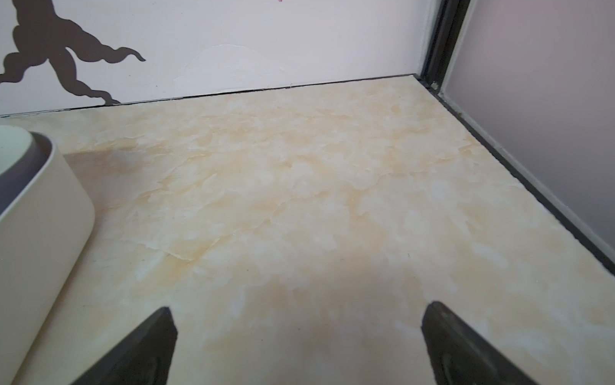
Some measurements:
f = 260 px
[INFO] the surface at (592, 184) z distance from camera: 25.6 cm
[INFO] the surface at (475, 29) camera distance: 37.2 cm
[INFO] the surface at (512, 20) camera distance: 31.5 cm
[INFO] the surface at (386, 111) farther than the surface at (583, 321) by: 17.5 cm
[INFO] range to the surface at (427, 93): 38.9 cm
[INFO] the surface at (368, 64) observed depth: 45.2 cm
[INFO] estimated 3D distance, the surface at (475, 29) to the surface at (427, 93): 10.8 cm
